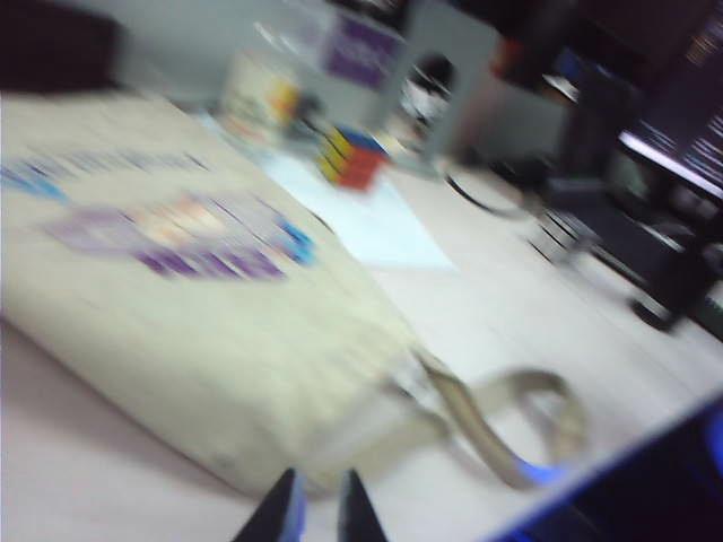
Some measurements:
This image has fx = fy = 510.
how far is it the point at (686, 500) to the point at (78, 506)
Give it in centimeters. A rough figure will do. Digits only.

83

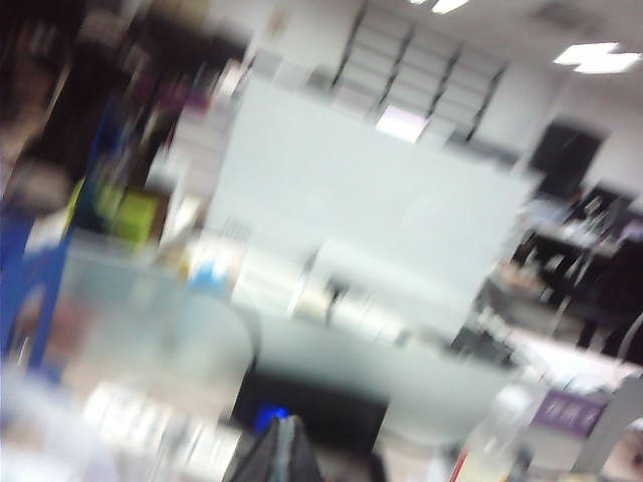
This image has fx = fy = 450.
how far is it the point at (136, 220) to the point at (112, 177)
Give it in centimeters. A rough figure will do. Digits only.

9

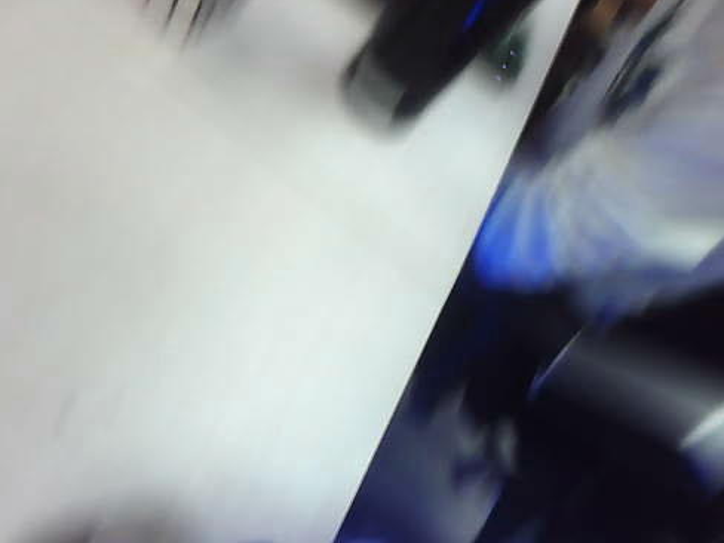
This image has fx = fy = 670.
how far is it the point at (601, 43) to the point at (249, 137)
Give it in centimeters. A rough figure will do. Digits only.

71

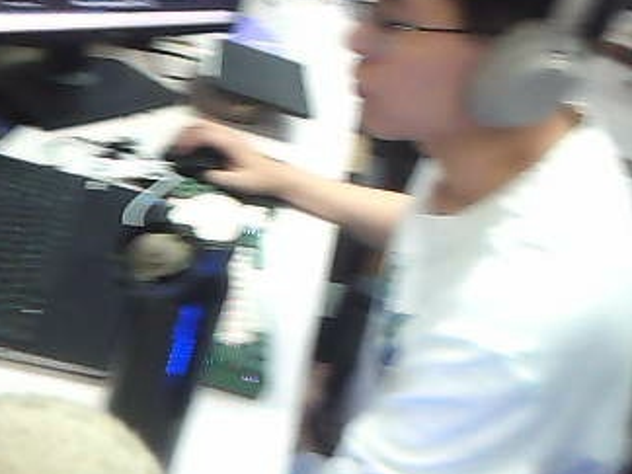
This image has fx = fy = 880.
how far is it the point at (287, 217) to the point at (455, 274)
Give it in centimeters. A rough figure will do. Digits only.

45

